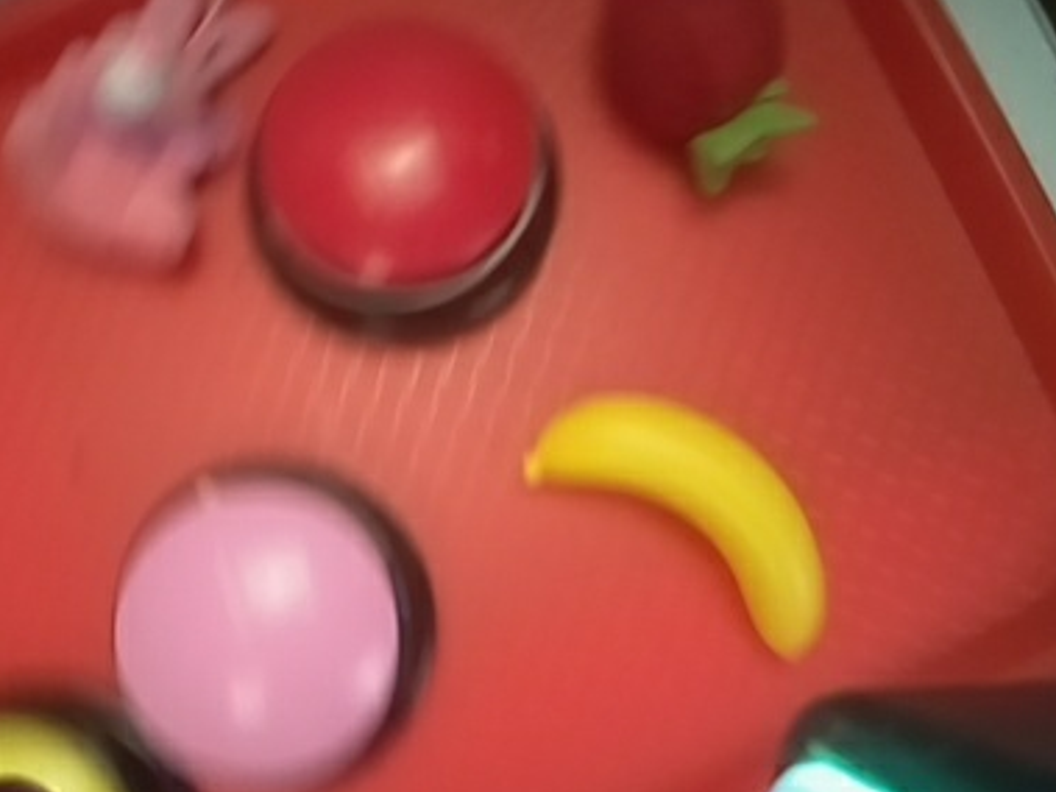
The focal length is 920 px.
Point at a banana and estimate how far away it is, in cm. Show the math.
Location: (647, 447)
Edge pixels: (566, 413), (824, 589)
Span in pixels = sqrt((824 - 566)^2 + (589 - 413)^2) = 312 px
True span: about 8.5 cm
Depth = focal length * true span / span in pixels = 920 * 8.5 / 312 = 25.1 cm
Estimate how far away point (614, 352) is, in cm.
26.4
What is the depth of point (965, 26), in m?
0.28
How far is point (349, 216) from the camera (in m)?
0.23
